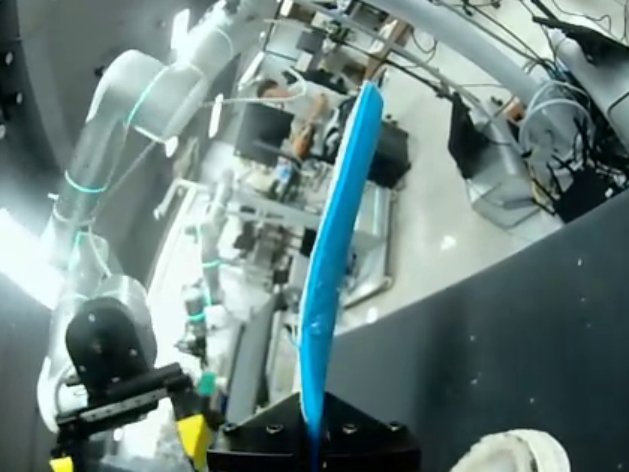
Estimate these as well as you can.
Along the camera's viewing axis, point (x=225, y=86) is 17.1 feet out.
In camera coordinates, point (x=310, y=219) has a depth of 7.6 feet.
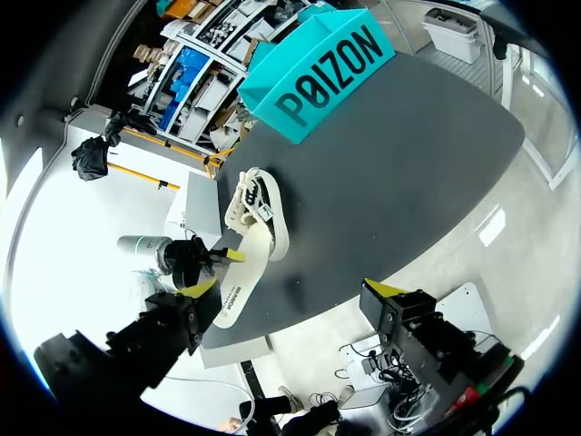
Along the camera's viewing axis, point (x=152, y=136) is 5.5 feet out.
In camera coordinates, point (x=251, y=355) has a depth of 3.8 feet.
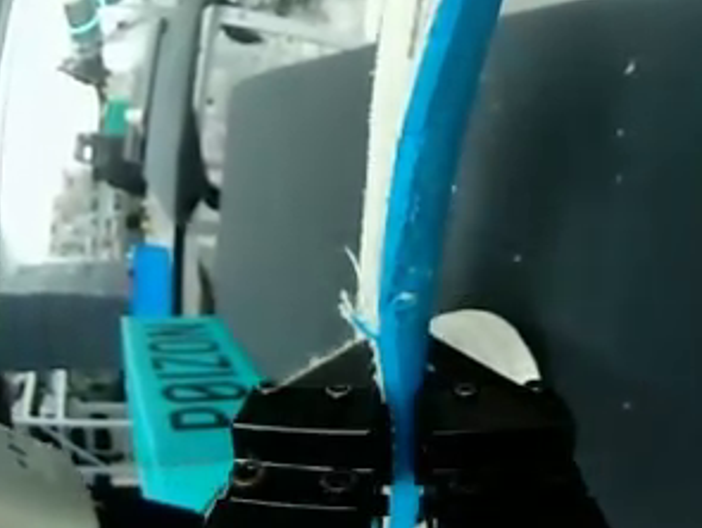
Along the camera's viewing axis, point (x=191, y=8) is 4.4 feet out.
In camera coordinates, point (x=303, y=153) has a depth of 1.6 feet.
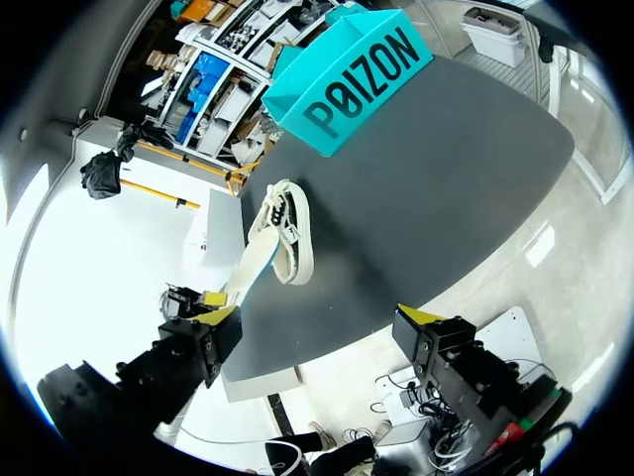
Along the camera's viewing axis, point (x=413, y=376) is 2.4 feet out.
In camera coordinates, point (x=195, y=356) has a depth of 0.2 feet.
